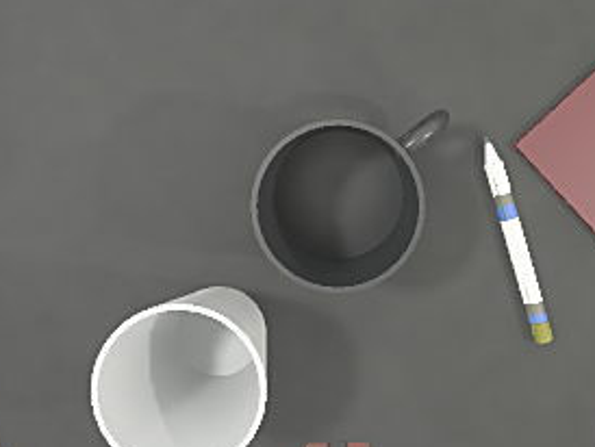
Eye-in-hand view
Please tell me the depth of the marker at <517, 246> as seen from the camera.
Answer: 41.2 centimetres.
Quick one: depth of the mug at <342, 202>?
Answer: 42.6 centimetres.
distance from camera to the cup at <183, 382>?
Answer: 42.4 centimetres.
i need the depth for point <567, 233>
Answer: 42.1 centimetres.
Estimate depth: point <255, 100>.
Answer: 42.6 centimetres.
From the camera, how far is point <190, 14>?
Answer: 42.3 centimetres.
